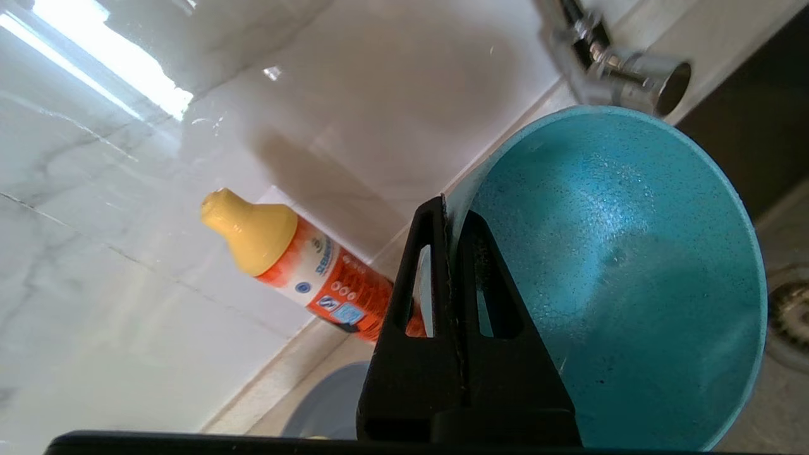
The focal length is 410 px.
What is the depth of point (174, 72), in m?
0.332
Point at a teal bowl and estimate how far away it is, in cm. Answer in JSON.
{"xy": [608, 204], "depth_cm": 16.4}
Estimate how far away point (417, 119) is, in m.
0.408
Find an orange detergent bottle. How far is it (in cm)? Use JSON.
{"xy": [282, 250], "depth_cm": 29.7}
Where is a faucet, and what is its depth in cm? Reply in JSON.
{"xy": [636, 79], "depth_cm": 32.2}
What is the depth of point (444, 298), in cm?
9.6
